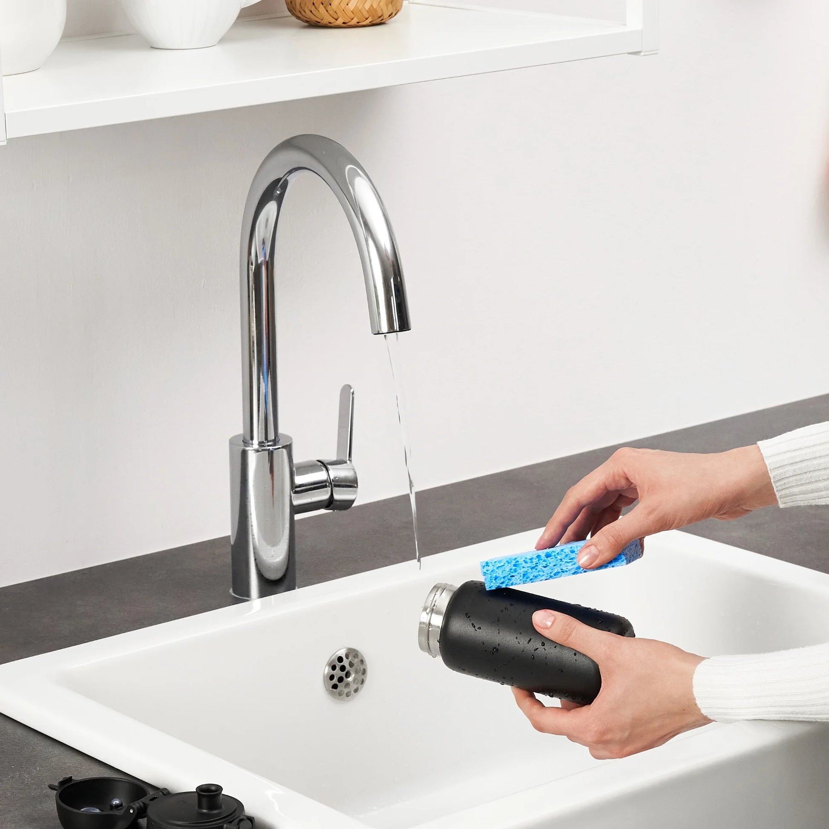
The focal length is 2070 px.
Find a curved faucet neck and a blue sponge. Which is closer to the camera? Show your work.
Curved faucet neck: pixel (264, 264), depth ≈ 169.7 cm
Blue sponge: pixel (545, 565), depth ≈ 153.4 cm
Comparison: 153.4 < 169.7
Answer: blue sponge
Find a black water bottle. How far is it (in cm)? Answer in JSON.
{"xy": [510, 639], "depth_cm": 148.8}
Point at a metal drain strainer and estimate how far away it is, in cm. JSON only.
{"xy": [345, 674], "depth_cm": 176.2}
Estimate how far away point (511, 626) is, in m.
1.491
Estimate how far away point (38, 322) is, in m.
1.804
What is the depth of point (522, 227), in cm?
210.9
